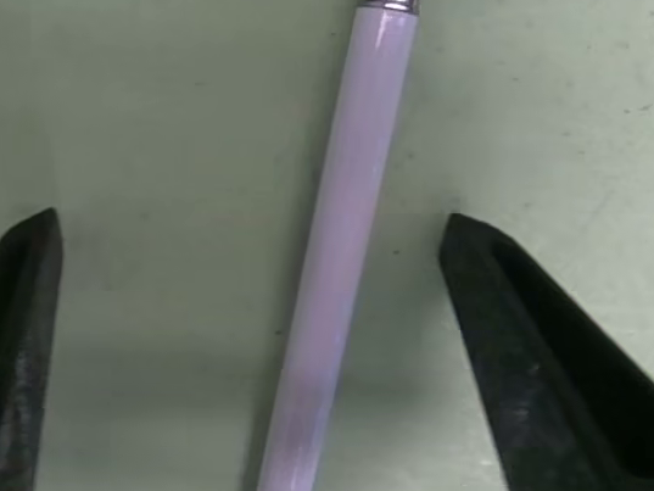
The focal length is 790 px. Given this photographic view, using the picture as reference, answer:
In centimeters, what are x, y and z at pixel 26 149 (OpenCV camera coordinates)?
(-4.3, -1.4, 10.8)

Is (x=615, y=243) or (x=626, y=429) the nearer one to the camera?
(x=626, y=429)

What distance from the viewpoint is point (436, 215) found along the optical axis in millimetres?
118

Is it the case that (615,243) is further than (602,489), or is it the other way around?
(615,243)

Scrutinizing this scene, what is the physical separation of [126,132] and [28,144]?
0.014 meters

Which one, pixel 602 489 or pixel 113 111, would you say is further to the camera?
pixel 113 111

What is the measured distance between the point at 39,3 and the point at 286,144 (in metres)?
0.040

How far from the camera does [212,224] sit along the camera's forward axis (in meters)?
0.114

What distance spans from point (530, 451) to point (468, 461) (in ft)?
0.090

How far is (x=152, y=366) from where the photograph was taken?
0.387 feet

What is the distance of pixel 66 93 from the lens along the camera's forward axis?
10.7 centimetres

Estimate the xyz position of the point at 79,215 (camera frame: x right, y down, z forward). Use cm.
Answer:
(-3.6, -0.5, 11.1)

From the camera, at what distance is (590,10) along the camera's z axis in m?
0.114

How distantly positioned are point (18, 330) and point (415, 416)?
63 millimetres

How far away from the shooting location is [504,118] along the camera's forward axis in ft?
0.379

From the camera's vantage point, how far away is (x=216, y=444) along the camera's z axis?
0.122 metres

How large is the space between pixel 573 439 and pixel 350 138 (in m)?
0.048

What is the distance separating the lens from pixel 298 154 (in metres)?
0.113

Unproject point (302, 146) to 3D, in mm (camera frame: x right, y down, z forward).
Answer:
(-4, -14, 113)

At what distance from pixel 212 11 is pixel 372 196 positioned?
0.034 m

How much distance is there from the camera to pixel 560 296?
0.109 meters
